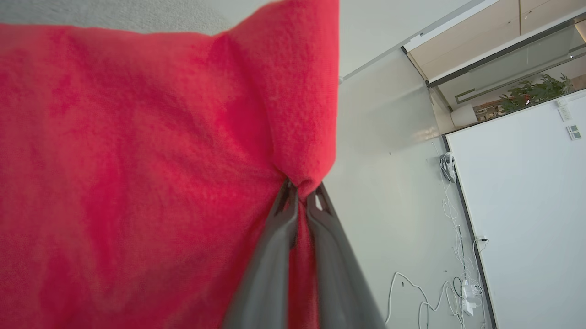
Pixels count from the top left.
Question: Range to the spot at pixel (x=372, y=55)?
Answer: about 70.5 centimeters

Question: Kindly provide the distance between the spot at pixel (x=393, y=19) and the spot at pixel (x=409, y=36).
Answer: about 9.1 centimeters

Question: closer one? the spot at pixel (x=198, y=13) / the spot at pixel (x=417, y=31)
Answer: the spot at pixel (x=198, y=13)

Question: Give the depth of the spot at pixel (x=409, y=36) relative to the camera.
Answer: about 63.8 centimeters

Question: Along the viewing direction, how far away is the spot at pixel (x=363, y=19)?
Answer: about 57.9 centimeters

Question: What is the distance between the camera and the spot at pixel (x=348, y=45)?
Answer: about 66.0 centimeters

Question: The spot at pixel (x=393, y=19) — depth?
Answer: about 58.1 centimeters

